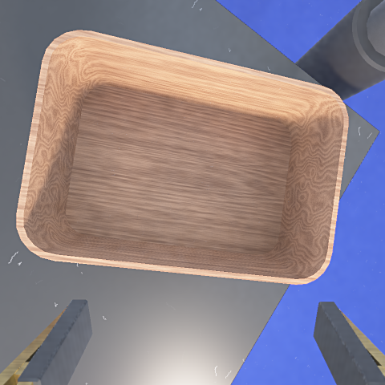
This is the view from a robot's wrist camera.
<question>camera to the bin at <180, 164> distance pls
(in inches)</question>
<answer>approx. 10.4 inches</answer>
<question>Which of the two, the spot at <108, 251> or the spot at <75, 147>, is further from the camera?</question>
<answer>the spot at <75, 147></answer>
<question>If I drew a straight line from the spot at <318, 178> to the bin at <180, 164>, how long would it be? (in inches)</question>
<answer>approx. 5.0 inches</answer>
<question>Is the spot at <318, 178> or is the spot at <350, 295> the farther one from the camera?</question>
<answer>the spot at <350, 295></answer>
